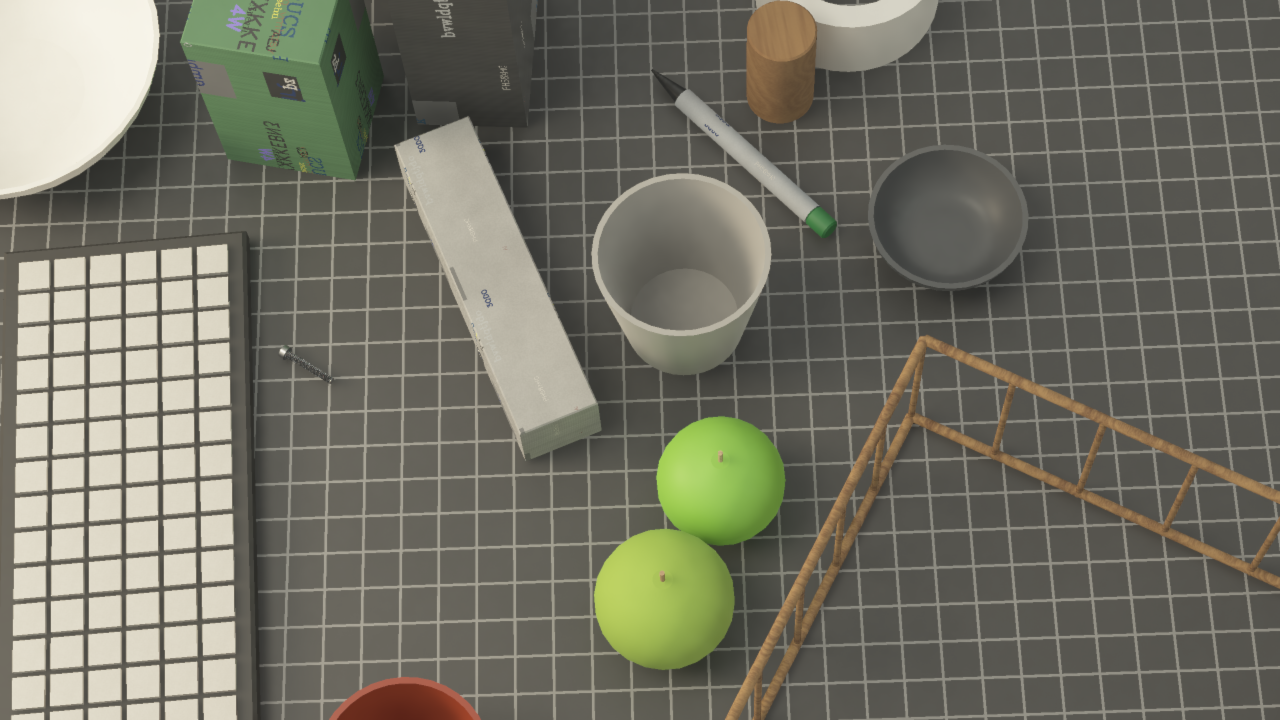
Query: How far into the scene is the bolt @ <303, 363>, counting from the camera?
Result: 1.31m
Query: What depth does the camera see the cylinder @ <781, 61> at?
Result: 1.30m
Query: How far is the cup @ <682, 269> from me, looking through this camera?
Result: 1.33m
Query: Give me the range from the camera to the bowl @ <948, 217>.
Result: 1.34m
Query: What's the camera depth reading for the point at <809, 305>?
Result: 1.32m
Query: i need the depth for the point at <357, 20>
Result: 1.30m
